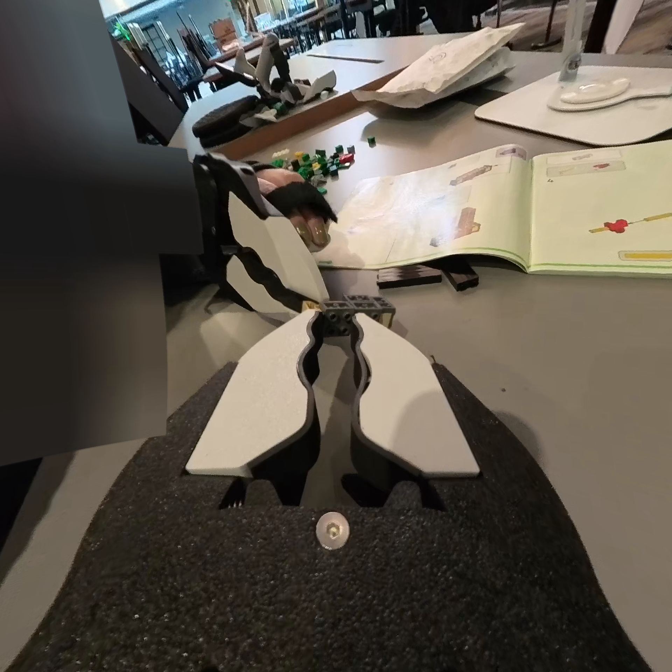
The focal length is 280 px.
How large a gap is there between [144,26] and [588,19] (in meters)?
5.546

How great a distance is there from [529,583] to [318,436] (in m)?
0.051

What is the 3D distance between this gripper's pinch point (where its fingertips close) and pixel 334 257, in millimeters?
151

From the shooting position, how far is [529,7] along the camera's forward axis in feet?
12.123

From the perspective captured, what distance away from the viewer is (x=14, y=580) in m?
0.164

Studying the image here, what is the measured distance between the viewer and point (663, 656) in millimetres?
90

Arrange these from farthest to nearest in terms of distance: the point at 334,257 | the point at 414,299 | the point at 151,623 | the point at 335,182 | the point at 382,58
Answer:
the point at 382,58 → the point at 335,182 → the point at 334,257 → the point at 414,299 → the point at 151,623

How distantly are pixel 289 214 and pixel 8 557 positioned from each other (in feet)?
0.904

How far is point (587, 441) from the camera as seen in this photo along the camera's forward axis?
0.131 metres

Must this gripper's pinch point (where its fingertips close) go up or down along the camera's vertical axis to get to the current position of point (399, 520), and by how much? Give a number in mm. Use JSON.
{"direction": "down", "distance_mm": 43}

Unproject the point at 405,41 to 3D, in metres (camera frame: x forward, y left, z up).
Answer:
(0.783, -0.192, 0.818)

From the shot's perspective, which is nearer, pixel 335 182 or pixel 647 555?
pixel 647 555

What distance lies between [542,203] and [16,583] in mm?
448

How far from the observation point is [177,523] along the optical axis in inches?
2.12

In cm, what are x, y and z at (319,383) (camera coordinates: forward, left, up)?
(19.2, 1.1, -3.2)

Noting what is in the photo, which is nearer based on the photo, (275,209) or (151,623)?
(151,623)

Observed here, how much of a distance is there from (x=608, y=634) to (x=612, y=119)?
1.427ft

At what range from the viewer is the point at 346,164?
0.414m

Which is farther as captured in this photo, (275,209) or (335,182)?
(335,182)

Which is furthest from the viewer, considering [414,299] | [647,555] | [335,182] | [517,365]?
[335,182]

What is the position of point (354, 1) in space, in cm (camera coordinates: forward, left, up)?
(330.2, -21.1, 392.1)

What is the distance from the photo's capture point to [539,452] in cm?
13.4

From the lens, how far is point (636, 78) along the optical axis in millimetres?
323

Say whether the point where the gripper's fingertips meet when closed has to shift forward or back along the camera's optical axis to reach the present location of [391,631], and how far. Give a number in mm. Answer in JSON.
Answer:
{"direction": "back", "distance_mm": 104}

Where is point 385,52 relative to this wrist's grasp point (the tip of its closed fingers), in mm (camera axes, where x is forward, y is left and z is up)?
(616, -134, 753)

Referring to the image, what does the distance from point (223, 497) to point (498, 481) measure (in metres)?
0.058

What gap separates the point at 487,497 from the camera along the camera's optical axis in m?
0.058
